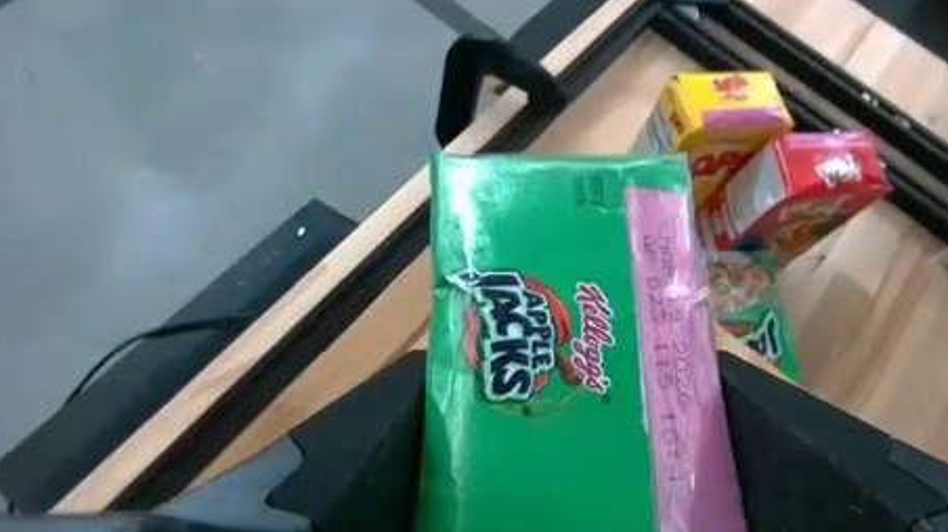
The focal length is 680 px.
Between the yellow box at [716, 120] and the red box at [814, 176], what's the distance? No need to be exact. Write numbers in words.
seven centimetres
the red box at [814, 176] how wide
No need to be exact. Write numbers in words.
twelve centimetres
